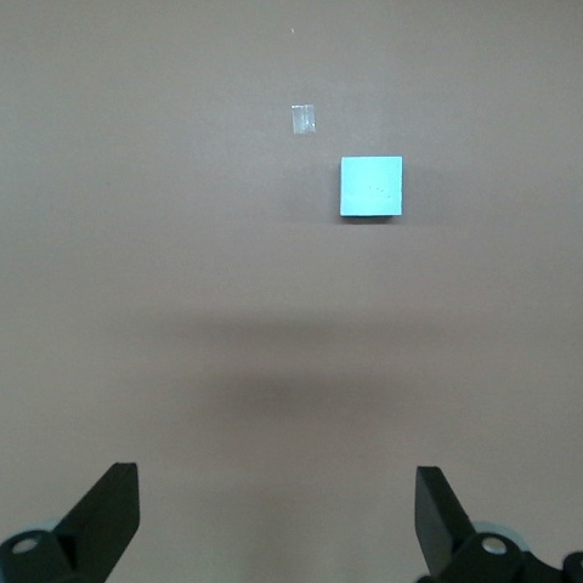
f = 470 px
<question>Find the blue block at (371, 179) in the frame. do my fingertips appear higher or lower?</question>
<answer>Lower.</answer>
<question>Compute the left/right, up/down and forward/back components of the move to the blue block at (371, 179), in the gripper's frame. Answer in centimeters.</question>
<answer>7.5 cm to the right, 15.5 cm up, 34.1 cm forward.</answer>
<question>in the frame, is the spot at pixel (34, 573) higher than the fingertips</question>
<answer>No.</answer>
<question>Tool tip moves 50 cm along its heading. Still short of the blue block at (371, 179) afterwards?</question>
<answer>No.</answer>
